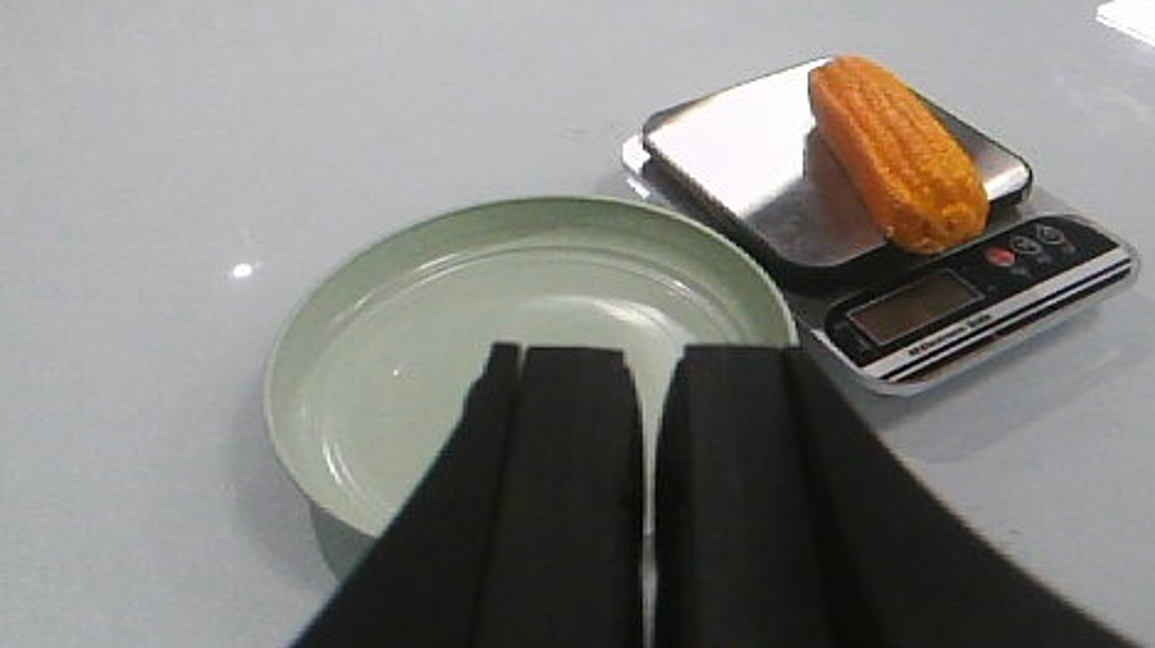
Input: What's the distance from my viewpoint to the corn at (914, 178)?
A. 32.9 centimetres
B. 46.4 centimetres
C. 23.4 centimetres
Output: B.
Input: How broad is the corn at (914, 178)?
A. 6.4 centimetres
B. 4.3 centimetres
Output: B.
